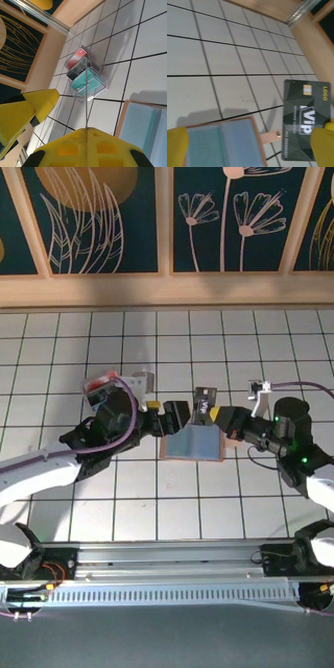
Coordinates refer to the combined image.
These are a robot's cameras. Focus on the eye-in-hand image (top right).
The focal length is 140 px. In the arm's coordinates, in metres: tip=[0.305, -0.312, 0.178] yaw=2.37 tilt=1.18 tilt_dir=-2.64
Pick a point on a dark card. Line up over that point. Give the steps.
Dark card: at (305, 118)
Spot straight below the gripper: (187, 159)
Gap right in the picture ≈ 0.074 m
Gap up in the picture ≈ 0.029 m
Picture right, in the arm's axes = (cos(yaw), sin(yaw)) = (cos(2.37), sin(2.37)) = (-0.717, 0.697)
Picture up, in the arm's axes = (-sin(yaw), cos(yaw)) = (-0.697, -0.717)
Move = gap right * picture right + gap up * picture up = 0.074 * (-0.717, 0.697) + 0.029 * (-0.697, -0.717) = (-0.073, 0.031) m
New position = tip + move = (0.305, -0.312) + (-0.073, 0.031) = (0.232, -0.281) m
Length of the move = sqrt((-0.073)^2 + 0.031^2) = 0.079 m
Lined up to begin with (within 0.02 m)? 0.079 >= 0.02, so no
